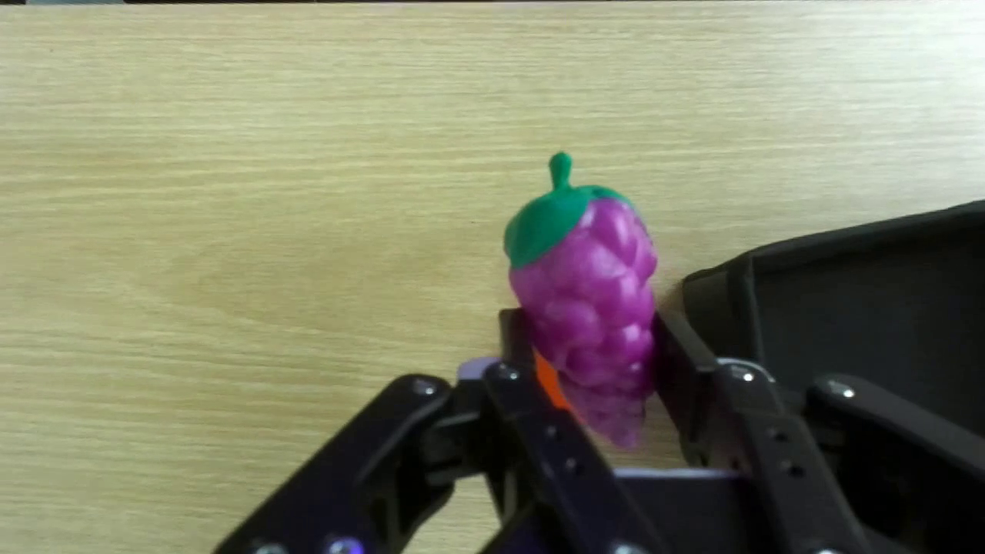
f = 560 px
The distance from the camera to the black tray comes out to 25.4 centimetres.
